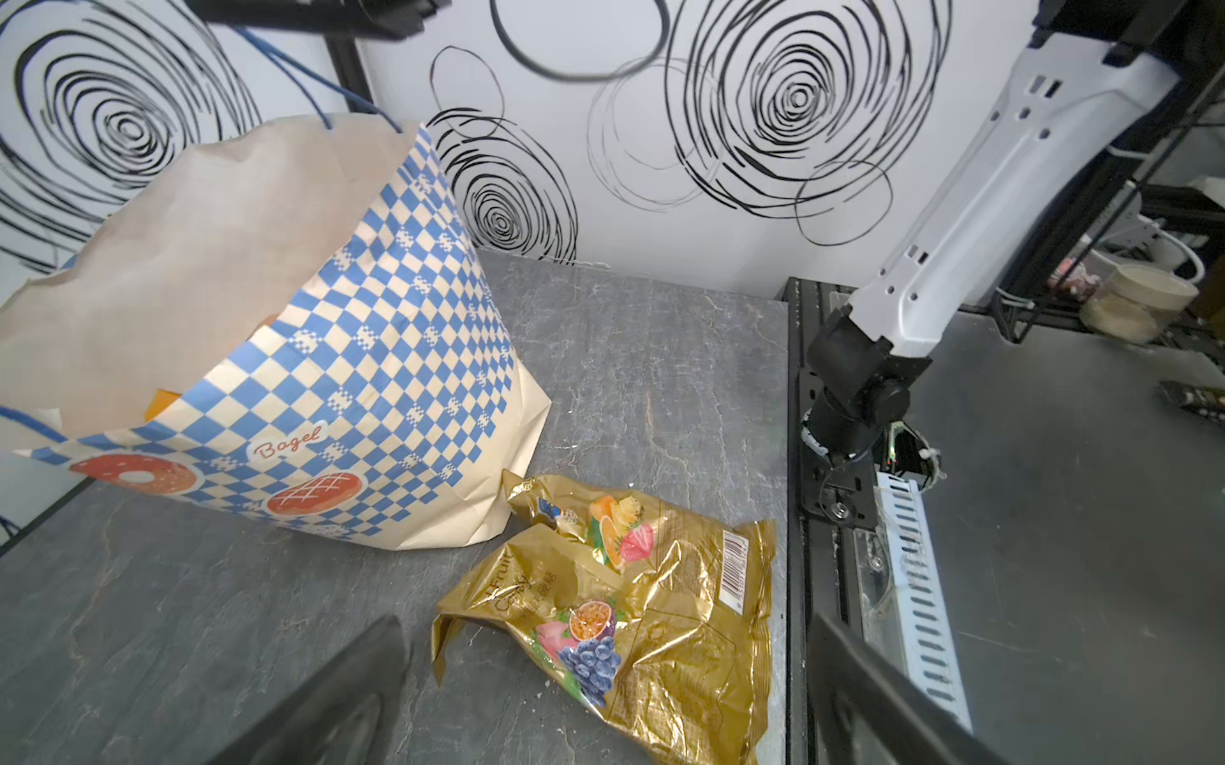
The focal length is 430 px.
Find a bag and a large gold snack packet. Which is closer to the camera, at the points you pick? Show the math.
Bag: pixel (363, 412), depth ≈ 25.5 cm
Large gold snack packet: pixel (627, 591), depth ≈ 31.3 cm
Depths: 25.5 < 31.3
Answer: bag
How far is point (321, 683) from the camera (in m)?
0.071
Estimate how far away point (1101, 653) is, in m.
0.342
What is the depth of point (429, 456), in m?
0.308
